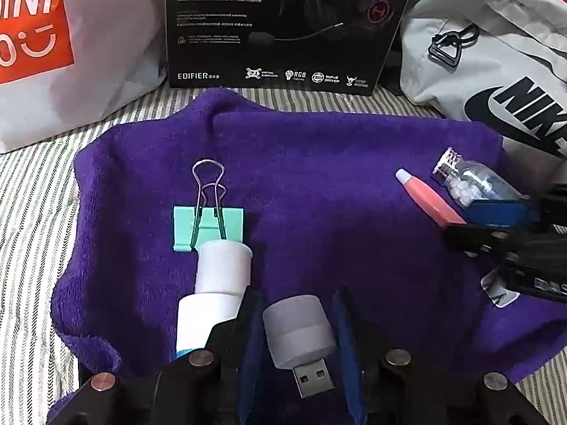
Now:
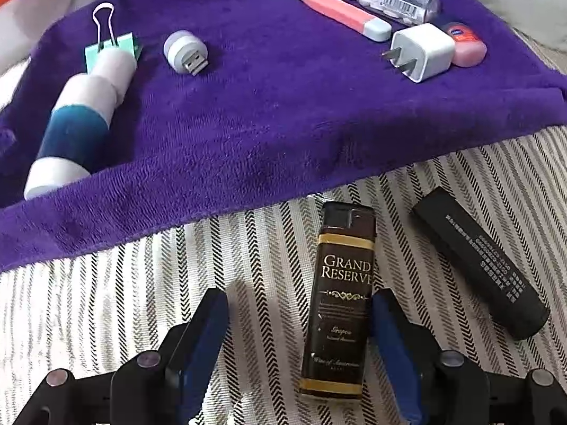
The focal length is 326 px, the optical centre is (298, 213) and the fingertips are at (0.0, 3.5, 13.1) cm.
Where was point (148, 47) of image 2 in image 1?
[251, 217]
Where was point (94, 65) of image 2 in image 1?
[209, 262]
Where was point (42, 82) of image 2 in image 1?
[111, 231]
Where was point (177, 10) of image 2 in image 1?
[274, 162]
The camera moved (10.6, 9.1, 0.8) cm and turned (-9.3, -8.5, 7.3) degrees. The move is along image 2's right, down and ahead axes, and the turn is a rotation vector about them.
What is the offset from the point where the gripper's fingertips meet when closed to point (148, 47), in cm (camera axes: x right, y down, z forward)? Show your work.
Same point in image 1: (251, 217)
Lens distortion: too large to triangulate
Depth ≈ 19.7 cm
Right of the camera ≈ -10.9 cm
Down from the camera ≈ -12.1 cm
From the fingertips = (right, down, depth) − fingertips = (-10.9, -12.1, 19.7) − (0.0, 3.5, 13.1) = (-10.9, -15.6, 6.6) cm
Would the fingertips close on that exact spot? no
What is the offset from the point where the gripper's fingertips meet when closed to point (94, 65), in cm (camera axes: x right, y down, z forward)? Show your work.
Same point in image 1: (209, 262)
Lens distortion: too large to triangulate
Depth ≈ 15.2 cm
Right of the camera ≈ -12.1 cm
Down from the camera ≈ -8.8 cm
From the fingertips = (right, down, depth) − fingertips = (-12.1, -8.8, 15.2) − (0.0, 3.5, 13.1) = (-12.1, -12.3, 2.1) cm
Would the fingertips close on that exact spot? no
